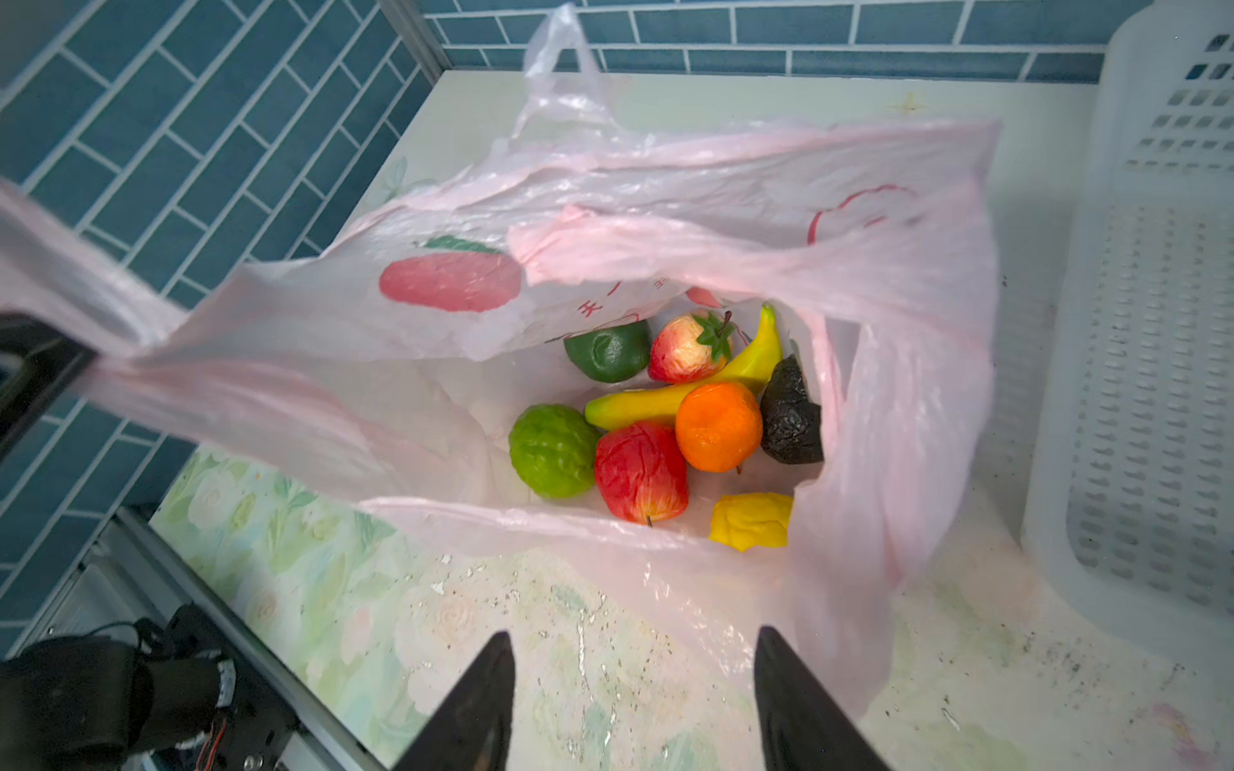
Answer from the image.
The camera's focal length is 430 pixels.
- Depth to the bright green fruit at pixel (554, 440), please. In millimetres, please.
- 310 millimetres
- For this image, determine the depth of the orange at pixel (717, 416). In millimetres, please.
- 274 millimetres
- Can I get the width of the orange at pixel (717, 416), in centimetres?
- 5.4 centimetres
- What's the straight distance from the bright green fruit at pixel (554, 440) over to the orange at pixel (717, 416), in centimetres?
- 11.5 centimetres
